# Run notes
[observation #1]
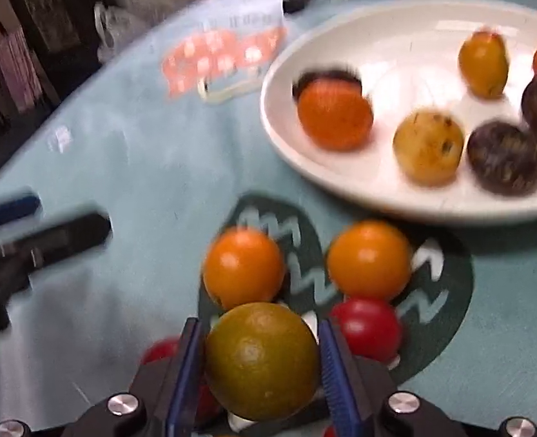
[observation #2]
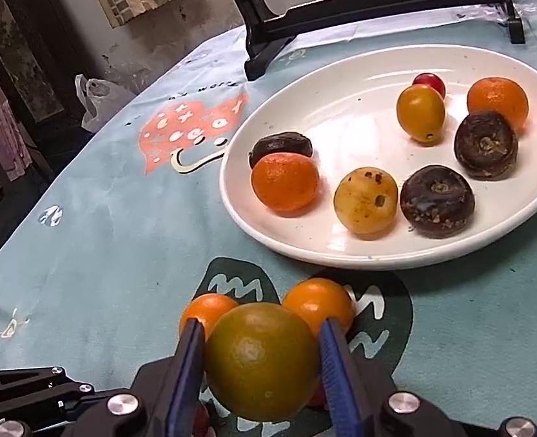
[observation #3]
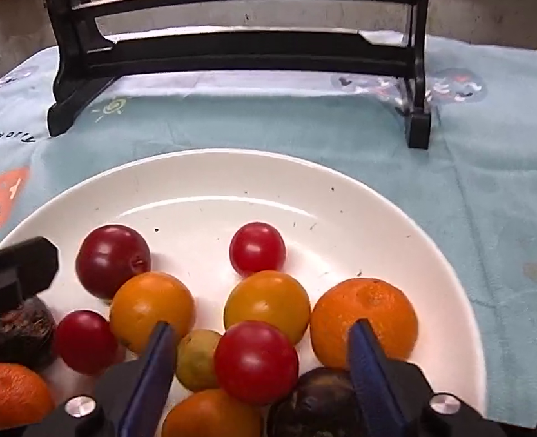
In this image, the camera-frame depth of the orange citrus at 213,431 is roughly 12.1 centimeters.
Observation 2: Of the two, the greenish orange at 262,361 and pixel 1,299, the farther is pixel 1,299.
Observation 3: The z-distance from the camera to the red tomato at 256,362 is 12.2 centimeters.
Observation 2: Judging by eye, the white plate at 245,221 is 24.0 centimeters from the camera.
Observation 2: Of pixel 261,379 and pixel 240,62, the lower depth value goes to pixel 261,379.
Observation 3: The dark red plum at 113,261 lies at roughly 17.8 centimeters from the camera.
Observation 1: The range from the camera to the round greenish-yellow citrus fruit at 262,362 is 10.9 centimeters.
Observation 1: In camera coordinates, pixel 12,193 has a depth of 37.6 centimeters.
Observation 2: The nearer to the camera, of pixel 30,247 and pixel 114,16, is pixel 30,247.
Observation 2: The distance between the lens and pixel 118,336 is 26.1 centimeters.
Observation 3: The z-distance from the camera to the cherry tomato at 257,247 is 19.3 centimeters.
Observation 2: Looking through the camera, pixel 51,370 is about 19.4 centimeters away.
